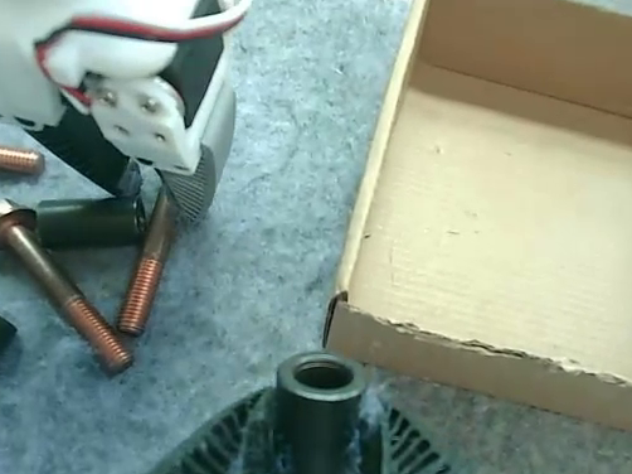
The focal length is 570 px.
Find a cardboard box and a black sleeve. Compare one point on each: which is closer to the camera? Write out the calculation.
Cardboard box: at (497, 367), depth ≈ 17.5 cm
Black sleeve: at (317, 465), depth ≈ 11.3 cm
Depths: 11.3 < 17.5
Answer: black sleeve
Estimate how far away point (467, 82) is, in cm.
26.6
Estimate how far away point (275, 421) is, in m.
0.115
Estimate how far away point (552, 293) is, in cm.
22.7
